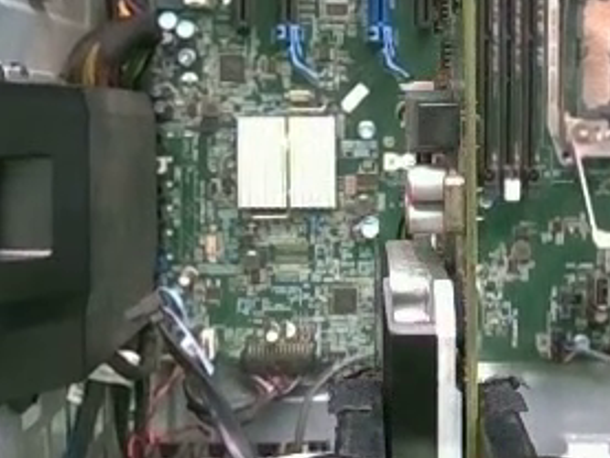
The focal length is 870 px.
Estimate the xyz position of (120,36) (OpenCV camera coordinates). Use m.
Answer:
(-0.069, -0.073, 0.329)

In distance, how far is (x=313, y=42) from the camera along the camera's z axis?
390 mm

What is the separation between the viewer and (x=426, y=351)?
0.132 meters

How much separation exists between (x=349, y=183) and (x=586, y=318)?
127 millimetres

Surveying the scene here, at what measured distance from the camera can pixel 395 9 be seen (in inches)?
15.18

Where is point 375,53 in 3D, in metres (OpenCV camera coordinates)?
(0.032, -0.080, 0.389)

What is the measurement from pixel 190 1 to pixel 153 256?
0.365ft

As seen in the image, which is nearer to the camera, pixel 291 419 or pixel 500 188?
pixel 500 188

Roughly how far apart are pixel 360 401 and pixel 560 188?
0.899ft

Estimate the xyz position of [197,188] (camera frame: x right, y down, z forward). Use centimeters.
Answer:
(-4.8, -1.9, 40.1)

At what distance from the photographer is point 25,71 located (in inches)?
11.51

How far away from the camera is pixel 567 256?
0.397 meters

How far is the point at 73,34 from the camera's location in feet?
1.143

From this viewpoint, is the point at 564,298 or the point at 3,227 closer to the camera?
the point at 3,227

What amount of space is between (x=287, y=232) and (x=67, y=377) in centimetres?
13.5

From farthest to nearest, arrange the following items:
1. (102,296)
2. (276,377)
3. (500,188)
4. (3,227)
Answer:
(276,377), (500,188), (102,296), (3,227)

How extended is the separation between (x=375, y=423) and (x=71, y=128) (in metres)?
0.178

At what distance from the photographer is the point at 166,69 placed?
1.295 ft

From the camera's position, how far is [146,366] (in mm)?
369

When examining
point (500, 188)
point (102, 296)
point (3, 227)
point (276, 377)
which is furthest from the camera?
point (276, 377)

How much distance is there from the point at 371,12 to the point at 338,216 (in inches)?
3.70

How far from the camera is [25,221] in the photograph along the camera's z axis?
0.275 meters

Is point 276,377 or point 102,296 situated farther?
point 276,377
